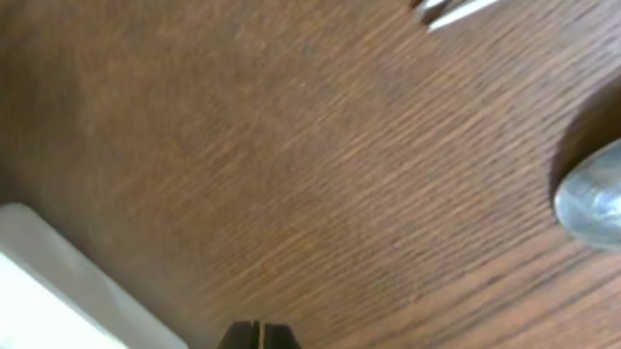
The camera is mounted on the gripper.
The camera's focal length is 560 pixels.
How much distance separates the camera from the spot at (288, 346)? 8.2 centimeters
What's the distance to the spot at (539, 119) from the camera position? 15.6 centimeters
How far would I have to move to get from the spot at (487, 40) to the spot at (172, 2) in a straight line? 8.4 centimeters
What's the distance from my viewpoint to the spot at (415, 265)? 17.7 centimeters
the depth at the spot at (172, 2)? 14.7 centimeters
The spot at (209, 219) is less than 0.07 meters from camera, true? no
